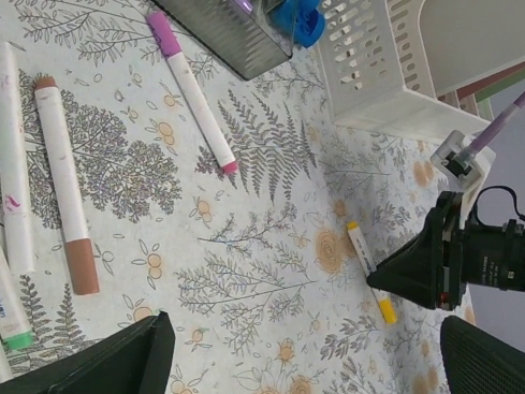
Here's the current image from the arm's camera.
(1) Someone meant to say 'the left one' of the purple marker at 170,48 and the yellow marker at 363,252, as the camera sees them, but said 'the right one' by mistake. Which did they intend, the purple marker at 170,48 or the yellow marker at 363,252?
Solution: The purple marker
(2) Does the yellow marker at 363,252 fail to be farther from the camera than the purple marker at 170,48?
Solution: No
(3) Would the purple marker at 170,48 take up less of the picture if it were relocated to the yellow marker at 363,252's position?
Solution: Yes
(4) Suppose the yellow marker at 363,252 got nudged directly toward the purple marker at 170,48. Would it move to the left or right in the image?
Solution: Left
